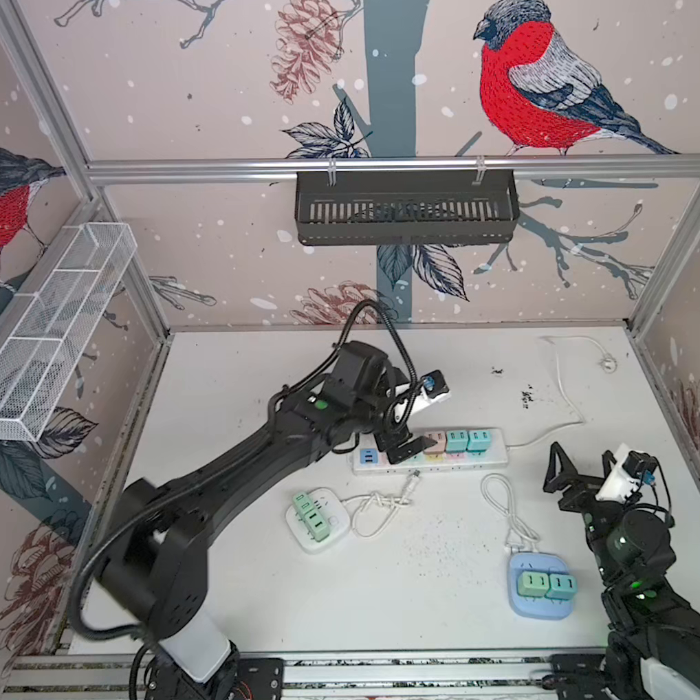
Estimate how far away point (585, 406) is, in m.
1.08
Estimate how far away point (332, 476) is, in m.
0.97
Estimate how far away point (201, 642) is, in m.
0.59
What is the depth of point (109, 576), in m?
0.47
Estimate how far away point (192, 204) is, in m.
1.02
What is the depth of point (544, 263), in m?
1.15
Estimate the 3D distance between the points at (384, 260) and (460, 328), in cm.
27.1
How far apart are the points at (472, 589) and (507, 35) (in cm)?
91.6
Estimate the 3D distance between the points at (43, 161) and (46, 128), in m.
0.06
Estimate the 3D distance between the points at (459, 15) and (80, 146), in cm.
70.0
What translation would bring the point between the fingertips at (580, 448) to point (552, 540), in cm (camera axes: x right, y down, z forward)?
-2.1, 17.2, 6.6
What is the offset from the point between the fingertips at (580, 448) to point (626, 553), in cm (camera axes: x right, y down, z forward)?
-1.8, 10.3, -18.4
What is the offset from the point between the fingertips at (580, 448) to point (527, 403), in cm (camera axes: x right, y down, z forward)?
-0.4, -5.5, 26.4
